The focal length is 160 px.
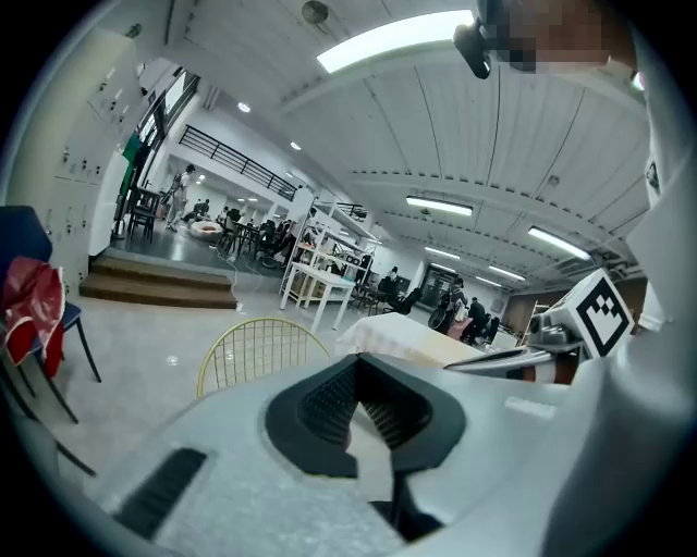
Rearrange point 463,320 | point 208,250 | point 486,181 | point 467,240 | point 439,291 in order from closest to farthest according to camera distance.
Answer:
point 486,181 < point 208,250 < point 463,320 < point 467,240 < point 439,291

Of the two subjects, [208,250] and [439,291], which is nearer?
[208,250]

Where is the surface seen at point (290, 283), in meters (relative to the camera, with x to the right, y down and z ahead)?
(-0.926, 0.103, 2.340)

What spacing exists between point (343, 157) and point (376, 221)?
2152 millimetres

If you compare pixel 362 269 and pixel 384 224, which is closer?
pixel 362 269

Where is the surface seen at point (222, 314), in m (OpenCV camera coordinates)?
(-1.432, 0.424, 1.514)

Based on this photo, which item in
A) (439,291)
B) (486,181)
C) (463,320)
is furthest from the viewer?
(439,291)

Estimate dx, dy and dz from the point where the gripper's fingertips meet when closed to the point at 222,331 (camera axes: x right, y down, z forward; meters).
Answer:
(-1.246, 0.469, 1.177)

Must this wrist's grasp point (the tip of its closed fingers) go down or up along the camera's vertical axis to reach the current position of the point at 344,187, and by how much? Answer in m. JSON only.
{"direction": "up", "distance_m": 1.984}

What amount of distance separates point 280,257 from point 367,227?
260.4 centimetres

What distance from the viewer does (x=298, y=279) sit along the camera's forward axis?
2.806 metres

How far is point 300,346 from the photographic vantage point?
1649 millimetres

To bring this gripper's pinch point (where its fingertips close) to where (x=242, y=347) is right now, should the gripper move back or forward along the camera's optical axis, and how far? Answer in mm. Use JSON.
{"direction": "forward", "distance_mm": 1118}

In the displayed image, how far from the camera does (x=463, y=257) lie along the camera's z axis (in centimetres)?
442.8

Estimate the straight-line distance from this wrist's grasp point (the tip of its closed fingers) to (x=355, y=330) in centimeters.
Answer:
75.4

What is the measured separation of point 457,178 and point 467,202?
2.213 feet

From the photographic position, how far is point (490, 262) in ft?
13.568

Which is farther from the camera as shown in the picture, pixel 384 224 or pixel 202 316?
pixel 384 224

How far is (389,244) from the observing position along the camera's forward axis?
4.955 meters

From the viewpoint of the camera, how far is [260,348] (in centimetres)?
134.0

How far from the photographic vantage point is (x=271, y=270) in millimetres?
3254

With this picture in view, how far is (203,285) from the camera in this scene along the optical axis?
160.5 cm

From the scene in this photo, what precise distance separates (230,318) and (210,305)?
11.45 inches

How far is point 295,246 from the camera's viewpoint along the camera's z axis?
9.344ft

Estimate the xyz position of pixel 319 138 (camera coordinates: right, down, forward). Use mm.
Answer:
(-572, -2365, 2311)

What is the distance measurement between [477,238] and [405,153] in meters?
2.908

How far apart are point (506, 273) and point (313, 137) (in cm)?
598.5
